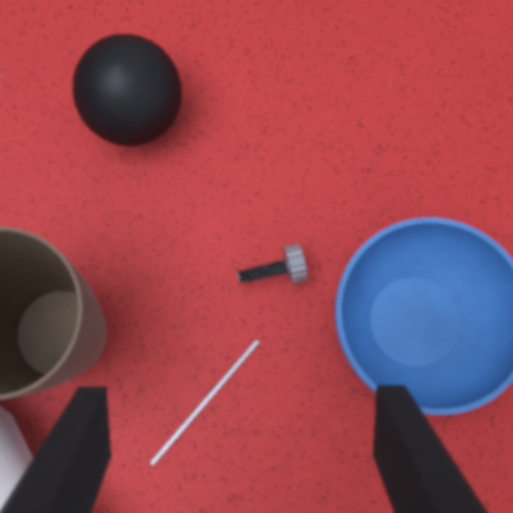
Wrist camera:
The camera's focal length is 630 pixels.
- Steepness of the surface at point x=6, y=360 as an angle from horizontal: 82 degrees
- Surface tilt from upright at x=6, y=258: 5 degrees
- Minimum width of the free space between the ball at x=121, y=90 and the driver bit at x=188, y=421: 111 millimeters
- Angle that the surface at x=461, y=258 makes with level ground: 54 degrees
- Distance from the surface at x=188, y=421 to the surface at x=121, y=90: 158 millimeters
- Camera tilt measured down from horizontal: 78 degrees
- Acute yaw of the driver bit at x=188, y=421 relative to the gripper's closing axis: 49 degrees
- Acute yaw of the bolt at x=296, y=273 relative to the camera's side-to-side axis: 14 degrees
